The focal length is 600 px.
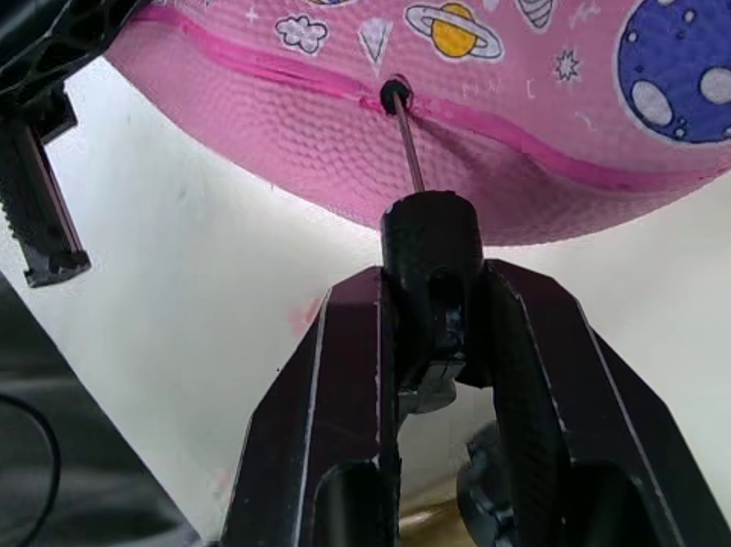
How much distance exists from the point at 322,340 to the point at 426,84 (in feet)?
0.17

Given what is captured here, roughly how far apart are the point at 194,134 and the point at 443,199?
0.07 meters

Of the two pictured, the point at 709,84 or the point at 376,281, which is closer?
the point at 709,84

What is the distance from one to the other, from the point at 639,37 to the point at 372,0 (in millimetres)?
48

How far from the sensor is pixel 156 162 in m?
0.31

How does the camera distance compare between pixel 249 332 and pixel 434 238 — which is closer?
pixel 434 238

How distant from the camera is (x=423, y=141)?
0.350 feet

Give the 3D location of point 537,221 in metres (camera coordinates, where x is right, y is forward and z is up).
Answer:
(0.030, 0.103, 0.009)

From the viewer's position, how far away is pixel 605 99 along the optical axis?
0.08 metres

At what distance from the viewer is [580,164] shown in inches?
3.42

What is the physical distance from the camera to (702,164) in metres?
0.08

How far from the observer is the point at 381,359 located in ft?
0.23

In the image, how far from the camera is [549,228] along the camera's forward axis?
0.340 feet

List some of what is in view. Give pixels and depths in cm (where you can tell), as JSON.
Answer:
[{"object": "thin needle", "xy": [410, 152]}, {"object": "black fitting", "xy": [425, 241], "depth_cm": 9.7}]

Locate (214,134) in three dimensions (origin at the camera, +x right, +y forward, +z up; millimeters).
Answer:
(-35, 137, 32)

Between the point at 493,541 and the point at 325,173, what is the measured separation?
4.77 inches

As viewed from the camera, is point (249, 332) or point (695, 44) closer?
point (695, 44)

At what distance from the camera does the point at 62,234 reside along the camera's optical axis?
0.457 ft
